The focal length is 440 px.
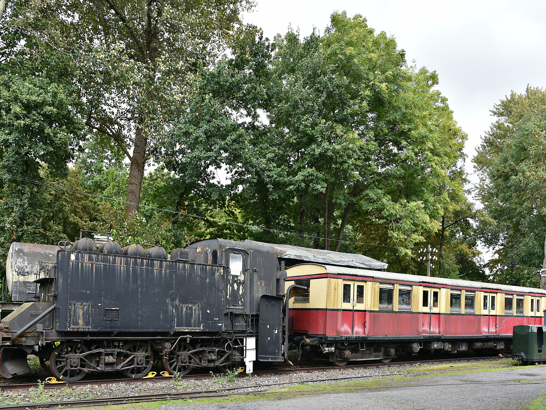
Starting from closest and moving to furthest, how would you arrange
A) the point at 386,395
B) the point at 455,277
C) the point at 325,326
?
1. the point at 386,395
2. the point at 325,326
3. the point at 455,277

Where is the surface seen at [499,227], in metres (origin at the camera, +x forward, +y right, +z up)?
(38.87, 19.84, -1.94)

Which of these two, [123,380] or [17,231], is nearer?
[123,380]

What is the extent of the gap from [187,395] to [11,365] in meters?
4.10

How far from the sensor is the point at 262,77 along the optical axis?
77.6ft

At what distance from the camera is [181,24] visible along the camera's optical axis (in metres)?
20.8

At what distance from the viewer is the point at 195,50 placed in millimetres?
21756

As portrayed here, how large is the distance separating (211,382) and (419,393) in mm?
4689

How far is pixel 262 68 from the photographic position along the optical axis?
2360 centimetres

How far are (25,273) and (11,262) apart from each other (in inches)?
22.9

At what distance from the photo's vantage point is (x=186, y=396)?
870 centimetres

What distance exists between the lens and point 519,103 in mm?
45720

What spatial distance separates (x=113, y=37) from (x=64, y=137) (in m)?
8.03

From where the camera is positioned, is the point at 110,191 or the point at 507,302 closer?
the point at 507,302

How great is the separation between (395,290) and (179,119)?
496 inches

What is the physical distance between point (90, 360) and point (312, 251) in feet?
38.2

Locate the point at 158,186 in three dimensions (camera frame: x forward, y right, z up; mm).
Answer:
(29412, -7785, 1223)

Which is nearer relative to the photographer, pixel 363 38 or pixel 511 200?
pixel 363 38

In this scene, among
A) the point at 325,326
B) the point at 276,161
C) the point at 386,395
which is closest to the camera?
the point at 386,395

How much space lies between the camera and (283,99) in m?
23.4

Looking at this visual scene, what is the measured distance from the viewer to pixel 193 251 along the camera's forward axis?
11646 millimetres

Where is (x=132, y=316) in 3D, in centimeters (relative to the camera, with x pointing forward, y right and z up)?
(991, -322, -254)

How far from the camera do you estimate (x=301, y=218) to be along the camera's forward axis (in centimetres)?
2622
